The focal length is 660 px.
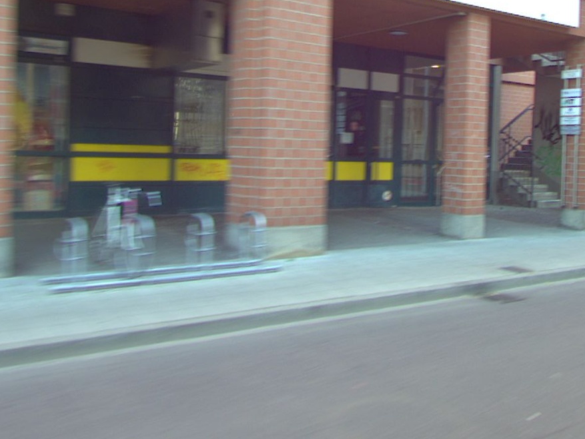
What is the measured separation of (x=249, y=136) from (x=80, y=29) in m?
4.45

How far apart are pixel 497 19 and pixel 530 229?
3740mm

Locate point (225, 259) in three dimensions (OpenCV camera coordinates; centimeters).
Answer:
(-80, 46, 809)

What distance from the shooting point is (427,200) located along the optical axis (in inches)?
627

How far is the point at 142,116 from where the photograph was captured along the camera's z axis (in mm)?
11850

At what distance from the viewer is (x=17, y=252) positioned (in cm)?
834

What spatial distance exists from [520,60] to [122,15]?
1076 cm

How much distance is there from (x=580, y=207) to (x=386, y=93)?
4.76 meters

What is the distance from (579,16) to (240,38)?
6.97 m

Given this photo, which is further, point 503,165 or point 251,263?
point 503,165

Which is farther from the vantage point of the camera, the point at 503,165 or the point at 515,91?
the point at 515,91

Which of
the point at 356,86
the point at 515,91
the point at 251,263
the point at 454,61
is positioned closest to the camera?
the point at 251,263

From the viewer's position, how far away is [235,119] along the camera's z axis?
29.0 ft

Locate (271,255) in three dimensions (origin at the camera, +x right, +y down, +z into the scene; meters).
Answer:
(-0.27, 0.43, 8.63)

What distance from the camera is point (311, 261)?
8476 mm

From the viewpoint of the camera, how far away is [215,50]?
10.5 metres

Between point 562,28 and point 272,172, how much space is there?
22.8ft

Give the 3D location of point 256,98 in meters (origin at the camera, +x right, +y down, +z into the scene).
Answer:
(-0.47, -1.52, 8.57)

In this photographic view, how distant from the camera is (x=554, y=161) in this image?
1724 cm

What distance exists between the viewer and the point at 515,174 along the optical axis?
16984mm

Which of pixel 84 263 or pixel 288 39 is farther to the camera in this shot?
pixel 288 39

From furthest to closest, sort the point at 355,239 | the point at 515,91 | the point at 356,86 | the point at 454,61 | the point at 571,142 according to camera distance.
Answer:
1. the point at 515,91
2. the point at 356,86
3. the point at 571,142
4. the point at 454,61
5. the point at 355,239

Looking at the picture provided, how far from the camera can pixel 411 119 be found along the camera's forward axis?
1858cm
